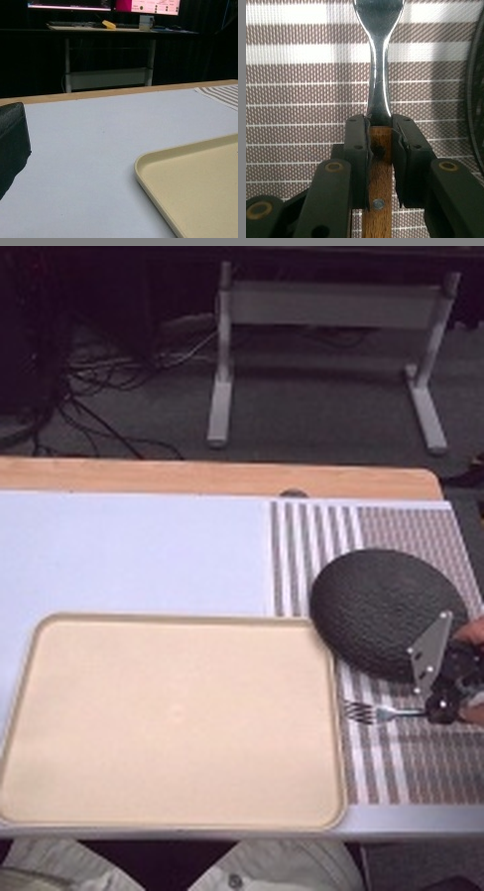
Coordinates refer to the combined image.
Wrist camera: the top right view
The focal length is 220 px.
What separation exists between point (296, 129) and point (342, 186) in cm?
8.7

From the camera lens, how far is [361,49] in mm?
130

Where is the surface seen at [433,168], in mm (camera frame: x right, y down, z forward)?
(22, 16, 70)

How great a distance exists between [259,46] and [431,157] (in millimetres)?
115

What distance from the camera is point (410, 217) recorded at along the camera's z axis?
0.157 m

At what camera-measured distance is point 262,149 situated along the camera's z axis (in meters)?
0.138

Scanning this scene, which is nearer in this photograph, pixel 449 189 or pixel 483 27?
pixel 449 189

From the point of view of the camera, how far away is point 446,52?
0.136 metres

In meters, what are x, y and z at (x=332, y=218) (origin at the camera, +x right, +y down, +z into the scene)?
(-0.007, 0.023, 0.049)

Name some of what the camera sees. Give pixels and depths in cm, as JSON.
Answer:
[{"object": "striped mat", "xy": [298, 99], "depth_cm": 13.4}]

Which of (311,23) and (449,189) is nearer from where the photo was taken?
(449,189)

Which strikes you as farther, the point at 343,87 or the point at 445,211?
the point at 343,87

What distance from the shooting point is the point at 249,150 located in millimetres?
138

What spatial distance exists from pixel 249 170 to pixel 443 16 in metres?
0.158

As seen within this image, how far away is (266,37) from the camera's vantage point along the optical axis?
0.125 m

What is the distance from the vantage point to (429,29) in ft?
0.434

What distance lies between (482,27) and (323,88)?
0.094 m

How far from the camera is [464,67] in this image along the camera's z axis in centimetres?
13.8
